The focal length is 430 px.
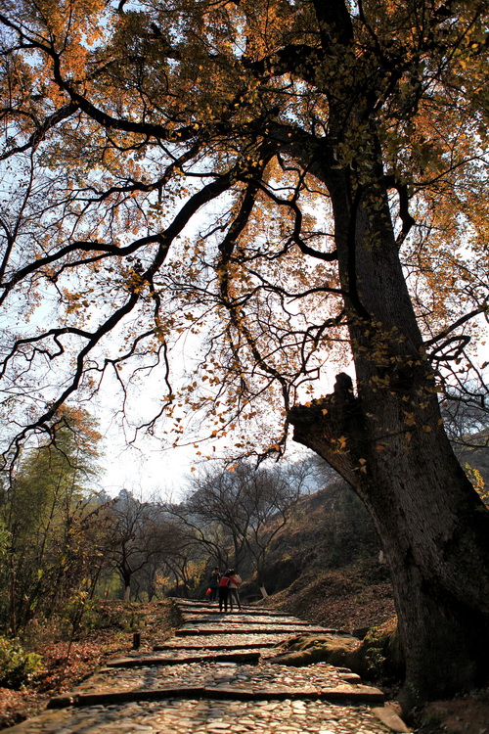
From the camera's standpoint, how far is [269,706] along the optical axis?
3.92 m

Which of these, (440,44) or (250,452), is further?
(250,452)

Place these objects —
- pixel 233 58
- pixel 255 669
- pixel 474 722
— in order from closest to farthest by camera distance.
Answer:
pixel 474 722 < pixel 255 669 < pixel 233 58

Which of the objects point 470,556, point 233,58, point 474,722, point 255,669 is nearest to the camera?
point 474,722

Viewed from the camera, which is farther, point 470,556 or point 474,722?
point 470,556

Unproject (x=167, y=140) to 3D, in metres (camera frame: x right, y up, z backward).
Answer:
(-1.32, 3.90, -7.43)

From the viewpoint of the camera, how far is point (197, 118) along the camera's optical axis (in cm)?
657

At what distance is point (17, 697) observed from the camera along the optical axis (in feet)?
14.8

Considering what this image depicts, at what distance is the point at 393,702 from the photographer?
14.4 feet

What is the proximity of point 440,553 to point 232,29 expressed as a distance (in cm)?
885

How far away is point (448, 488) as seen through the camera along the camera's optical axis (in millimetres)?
4535

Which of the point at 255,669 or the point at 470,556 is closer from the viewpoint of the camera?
the point at 470,556

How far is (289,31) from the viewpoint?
7.37 m

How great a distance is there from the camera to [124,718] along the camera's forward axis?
351 centimetres

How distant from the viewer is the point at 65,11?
7.29 meters

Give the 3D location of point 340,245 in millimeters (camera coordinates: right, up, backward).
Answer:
(1449, 1832, -6492)

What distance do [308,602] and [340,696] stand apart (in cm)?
1320

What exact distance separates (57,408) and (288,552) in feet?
71.0

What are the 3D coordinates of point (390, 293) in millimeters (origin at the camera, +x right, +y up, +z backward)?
(1944, 982, -5738)

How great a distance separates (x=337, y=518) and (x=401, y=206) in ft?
66.8

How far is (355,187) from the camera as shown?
3986mm

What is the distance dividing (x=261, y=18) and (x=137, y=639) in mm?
11156

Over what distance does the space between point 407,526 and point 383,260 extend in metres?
3.47
